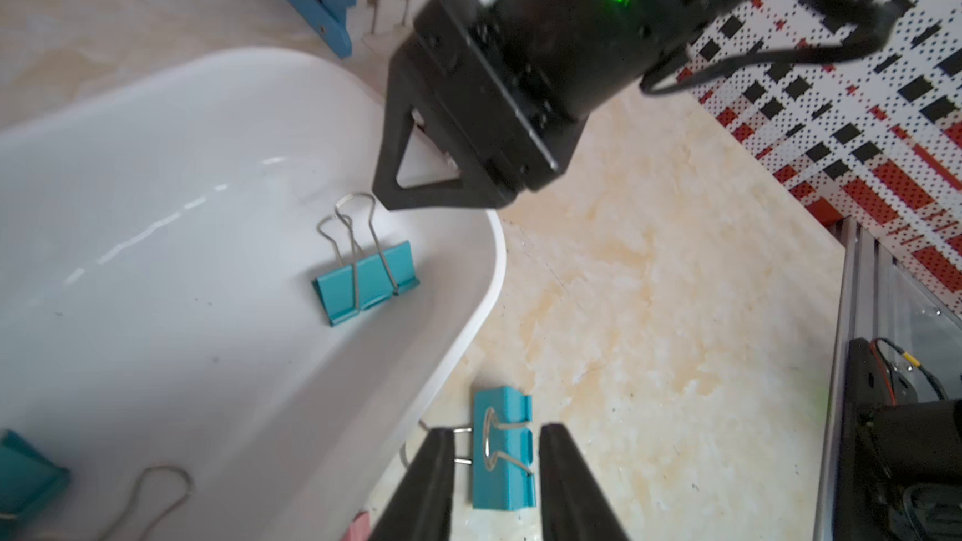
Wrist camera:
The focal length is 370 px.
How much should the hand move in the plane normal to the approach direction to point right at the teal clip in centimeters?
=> 0.4 to the right, 8.0 down
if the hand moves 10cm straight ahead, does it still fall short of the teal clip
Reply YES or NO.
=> NO
